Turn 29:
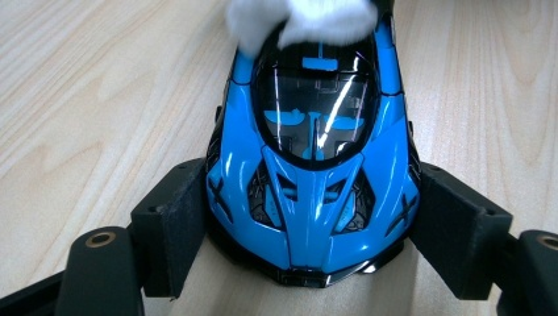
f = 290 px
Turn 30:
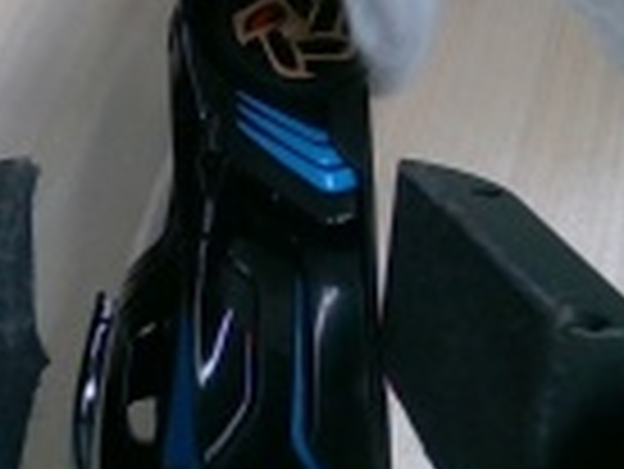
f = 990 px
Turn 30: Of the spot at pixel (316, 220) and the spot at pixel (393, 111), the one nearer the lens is the spot at pixel (316, 220).
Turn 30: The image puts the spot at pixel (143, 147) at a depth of 18.8 cm.
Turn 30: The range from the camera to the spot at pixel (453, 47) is 20.9 cm.
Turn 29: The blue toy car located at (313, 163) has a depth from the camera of 7.9 cm.
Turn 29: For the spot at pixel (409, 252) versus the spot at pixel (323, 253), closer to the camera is the spot at pixel (323, 253).
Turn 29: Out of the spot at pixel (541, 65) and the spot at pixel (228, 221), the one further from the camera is the spot at pixel (541, 65).
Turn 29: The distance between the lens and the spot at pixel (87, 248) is 5.8 cm.
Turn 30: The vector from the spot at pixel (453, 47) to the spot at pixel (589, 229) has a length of 4.5 cm.
